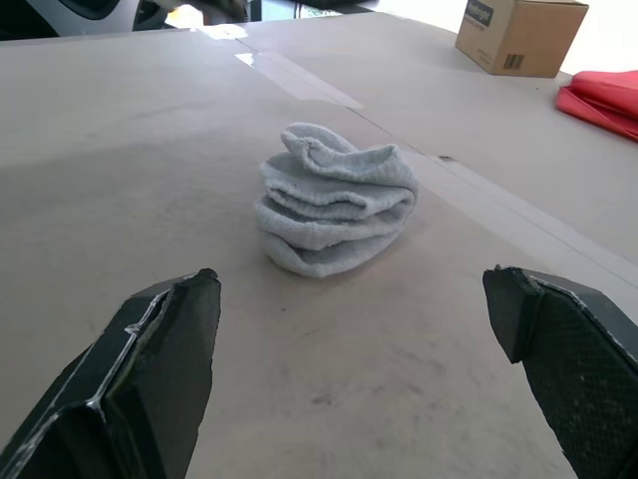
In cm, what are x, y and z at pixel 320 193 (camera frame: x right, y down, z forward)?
(0.2, -2.6, 22.3)

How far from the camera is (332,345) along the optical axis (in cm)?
18.5

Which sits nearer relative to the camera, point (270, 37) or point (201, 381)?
point (201, 381)

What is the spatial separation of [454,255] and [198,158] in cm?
20.5

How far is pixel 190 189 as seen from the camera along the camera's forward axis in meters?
0.274

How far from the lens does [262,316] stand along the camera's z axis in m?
0.194

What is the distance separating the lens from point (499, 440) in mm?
155

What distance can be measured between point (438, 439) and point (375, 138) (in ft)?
0.886

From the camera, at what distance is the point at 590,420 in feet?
0.218

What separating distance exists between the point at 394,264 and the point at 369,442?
104 millimetres

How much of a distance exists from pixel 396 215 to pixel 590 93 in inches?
16.61

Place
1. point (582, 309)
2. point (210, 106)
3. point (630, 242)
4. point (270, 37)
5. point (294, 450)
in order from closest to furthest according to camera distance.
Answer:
point (582, 309)
point (294, 450)
point (630, 242)
point (210, 106)
point (270, 37)

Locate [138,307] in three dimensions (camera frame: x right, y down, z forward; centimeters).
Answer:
(-3.4, 1.3, 7.3)

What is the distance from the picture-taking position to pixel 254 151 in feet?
1.062

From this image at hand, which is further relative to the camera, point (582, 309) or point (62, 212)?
point (62, 212)

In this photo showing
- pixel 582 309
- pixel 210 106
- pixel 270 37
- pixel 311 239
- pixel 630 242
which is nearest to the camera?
pixel 582 309

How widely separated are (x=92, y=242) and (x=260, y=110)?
222 mm

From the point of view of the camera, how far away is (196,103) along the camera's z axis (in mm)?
390

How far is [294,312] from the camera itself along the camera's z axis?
19.7cm

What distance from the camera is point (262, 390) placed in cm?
16.5

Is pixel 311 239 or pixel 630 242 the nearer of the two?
pixel 311 239

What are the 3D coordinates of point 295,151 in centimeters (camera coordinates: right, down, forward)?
(-1.3, -5.1, 22.9)

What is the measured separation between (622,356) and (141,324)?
80mm
